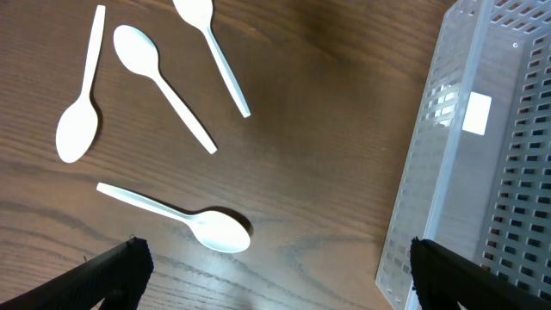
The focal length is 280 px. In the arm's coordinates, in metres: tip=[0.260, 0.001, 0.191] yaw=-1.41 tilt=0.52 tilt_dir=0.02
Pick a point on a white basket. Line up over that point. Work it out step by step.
White basket: pixel (473, 205)
Where the gripper would land: (262, 198)
Offset right in the picture ~ 0.235 m
Offset up in the picture ~ -0.009 m
Picture right, in the arm's axes = (cos(yaw), sin(yaw)) = (cos(-1.41), sin(-1.41)) = (0.160, -0.987)
Picture up, in the arm's axes = (-sin(yaw), cos(yaw)) = (0.987, 0.160)
Move = offset right * picture right + offset up * picture up = 0.235 * (0.160, -0.987) + (-0.009) * (0.987, 0.160) = (0.029, -0.233) m
Target = tip + move = (0.260, 0.001) + (0.029, -0.233) = (0.289, -0.232) m
Length of the move = sqrt(0.029**2 + (-0.233)**2) = 0.235 m
Lined up already (within 0.02 m)? 0.235 >= 0.02, so no
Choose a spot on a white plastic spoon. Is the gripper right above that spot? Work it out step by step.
White plastic spoon: pixel (198, 15)
Where the gripper would land: (262, 198)
Offset right in the picture ~ -0.069 m
Offset up in the picture ~ 0.192 m
Picture right, in the arm's axes = (cos(yaw), sin(yaw)) = (cos(-1.41), sin(-1.41)) = (0.160, -0.987)
Picture up, in the arm's axes = (-sin(yaw), cos(yaw)) = (0.987, 0.160)
Move = offset right * picture right + offset up * picture up = -0.069 * (0.160, -0.987) + 0.192 * (0.987, 0.160) = (0.178, 0.099) m
Target = tip + move = (0.260, 0.001) + (0.178, 0.099) = (0.438, 0.100) m
Length of the move = sqrt(0.178**2 + 0.099**2) = 0.204 m
Lined up (within 0.02 m)? 0.204 >= 0.02, so no
